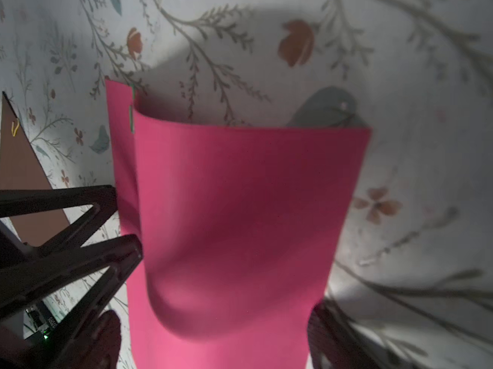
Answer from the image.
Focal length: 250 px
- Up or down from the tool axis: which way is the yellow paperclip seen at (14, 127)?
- Up
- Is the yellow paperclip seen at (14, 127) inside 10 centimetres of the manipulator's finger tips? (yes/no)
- No
